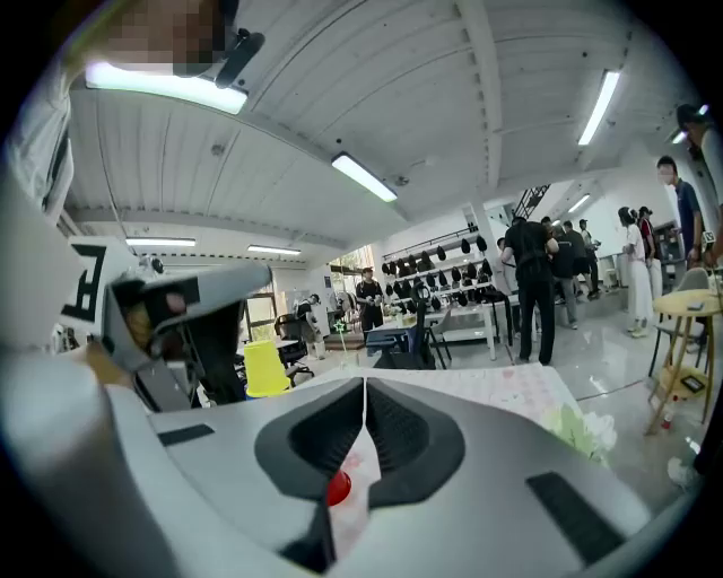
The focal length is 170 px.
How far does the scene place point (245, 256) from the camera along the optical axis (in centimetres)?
400.3

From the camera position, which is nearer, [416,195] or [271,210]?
[271,210]

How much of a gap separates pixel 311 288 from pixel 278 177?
340.9cm

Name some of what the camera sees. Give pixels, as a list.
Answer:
- red cup (337,489)
- yellow cup (267,368)

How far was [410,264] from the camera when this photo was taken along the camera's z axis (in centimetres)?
313.5

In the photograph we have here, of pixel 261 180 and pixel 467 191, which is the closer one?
pixel 261 180

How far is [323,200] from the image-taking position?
8.578 ft

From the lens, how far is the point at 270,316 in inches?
180.90

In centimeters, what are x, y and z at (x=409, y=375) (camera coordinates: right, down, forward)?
(14.8, 27.5, 53.3)

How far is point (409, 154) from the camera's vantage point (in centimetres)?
189.2

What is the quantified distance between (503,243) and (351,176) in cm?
249.1

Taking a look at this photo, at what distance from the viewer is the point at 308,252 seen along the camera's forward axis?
14.952 feet

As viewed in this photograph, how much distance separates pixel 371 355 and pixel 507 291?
236.7 centimetres

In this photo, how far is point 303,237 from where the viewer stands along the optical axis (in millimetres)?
3603

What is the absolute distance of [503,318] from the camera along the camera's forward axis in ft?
6.17

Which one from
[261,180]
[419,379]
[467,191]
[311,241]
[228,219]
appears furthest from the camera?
[311,241]

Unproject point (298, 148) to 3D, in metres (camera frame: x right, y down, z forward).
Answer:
(-0.651, -1.422, 1.307)

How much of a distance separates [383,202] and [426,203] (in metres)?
1.08
